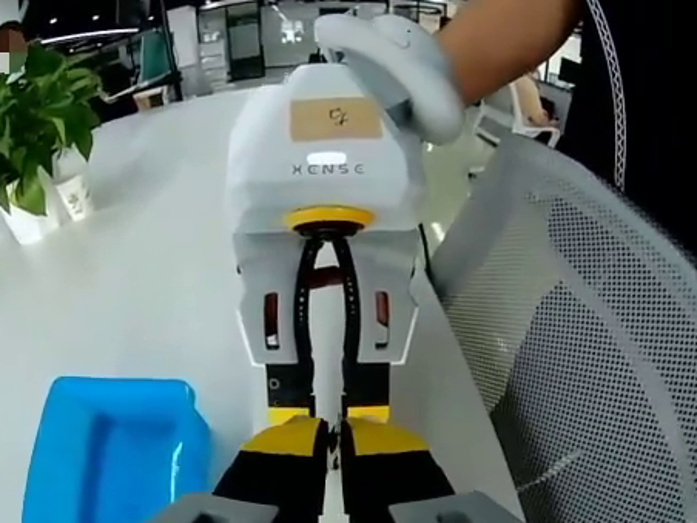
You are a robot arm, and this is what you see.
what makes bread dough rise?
yeast
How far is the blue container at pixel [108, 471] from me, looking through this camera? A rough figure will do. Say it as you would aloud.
One hundred forty-seven millimetres.
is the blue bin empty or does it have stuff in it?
looks empty
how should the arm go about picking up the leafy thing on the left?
Grip it gently by its white pot and keep it upright, staying clear of the leaves.
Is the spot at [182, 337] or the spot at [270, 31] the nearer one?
The spot at [182, 337].
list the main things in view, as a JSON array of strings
["gripper", "blue container", "white table", "potted plant", "grey mesh chair", "person's arm"]
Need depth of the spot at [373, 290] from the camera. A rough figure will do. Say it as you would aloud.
One hundred forty-six millimetres.
